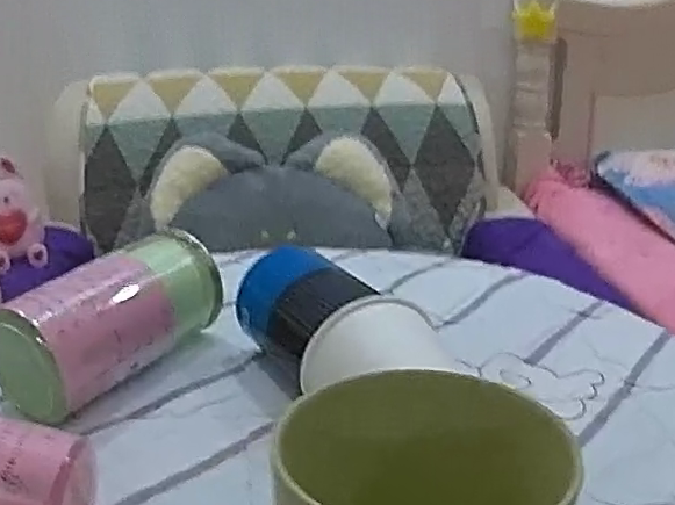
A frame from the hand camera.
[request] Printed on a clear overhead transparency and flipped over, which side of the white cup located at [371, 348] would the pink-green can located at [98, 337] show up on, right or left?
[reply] right
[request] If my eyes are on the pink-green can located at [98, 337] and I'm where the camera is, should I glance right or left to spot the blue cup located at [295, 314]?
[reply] right
